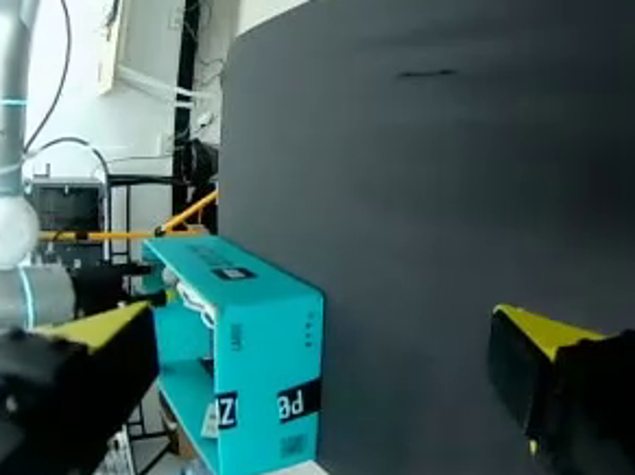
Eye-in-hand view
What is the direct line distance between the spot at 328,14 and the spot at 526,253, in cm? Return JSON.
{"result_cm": 41.3}
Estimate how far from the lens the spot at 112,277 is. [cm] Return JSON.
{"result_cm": 71.7}
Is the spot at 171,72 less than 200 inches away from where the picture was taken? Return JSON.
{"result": true}
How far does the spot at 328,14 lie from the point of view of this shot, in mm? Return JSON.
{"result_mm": 568}
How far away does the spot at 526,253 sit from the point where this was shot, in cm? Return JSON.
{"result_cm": 36.1}
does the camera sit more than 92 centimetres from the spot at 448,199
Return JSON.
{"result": false}
